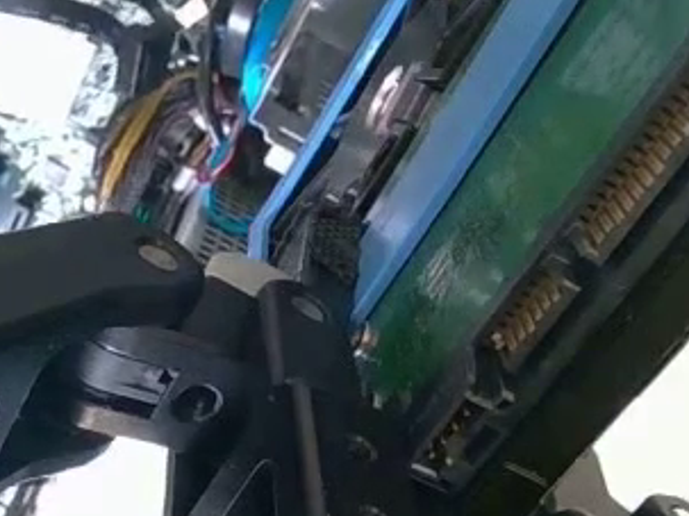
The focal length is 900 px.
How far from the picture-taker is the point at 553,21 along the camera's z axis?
120mm

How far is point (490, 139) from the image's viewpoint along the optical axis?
0.129 meters

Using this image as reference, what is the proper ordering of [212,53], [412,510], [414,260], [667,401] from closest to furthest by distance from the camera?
[412,510]
[414,260]
[212,53]
[667,401]

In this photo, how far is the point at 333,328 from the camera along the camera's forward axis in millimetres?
115

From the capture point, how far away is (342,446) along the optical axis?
0.088 metres

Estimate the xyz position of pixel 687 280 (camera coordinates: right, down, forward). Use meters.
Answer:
(0.036, 0.002, 0.094)

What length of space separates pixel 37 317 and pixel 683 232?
0.065m

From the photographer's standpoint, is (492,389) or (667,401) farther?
(667,401)

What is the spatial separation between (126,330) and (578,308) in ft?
0.165

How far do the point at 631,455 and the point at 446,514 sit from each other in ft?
1.451

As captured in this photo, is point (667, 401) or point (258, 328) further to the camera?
point (667, 401)

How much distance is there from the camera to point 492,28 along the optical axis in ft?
0.466

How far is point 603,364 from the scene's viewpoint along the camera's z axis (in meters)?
0.100

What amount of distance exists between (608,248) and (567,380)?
16mm

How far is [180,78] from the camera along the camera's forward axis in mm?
336

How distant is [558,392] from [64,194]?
0.353m

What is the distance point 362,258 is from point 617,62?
5.6 cm

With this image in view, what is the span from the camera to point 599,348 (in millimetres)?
99

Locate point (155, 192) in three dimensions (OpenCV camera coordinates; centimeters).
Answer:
(-8.3, -2.9, 40.3)

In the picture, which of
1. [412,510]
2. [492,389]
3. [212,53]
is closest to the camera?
[412,510]

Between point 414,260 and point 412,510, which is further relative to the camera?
point 414,260

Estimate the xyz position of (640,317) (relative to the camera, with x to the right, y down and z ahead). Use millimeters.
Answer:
(32, 6, 97)

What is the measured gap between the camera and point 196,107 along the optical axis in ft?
1.132
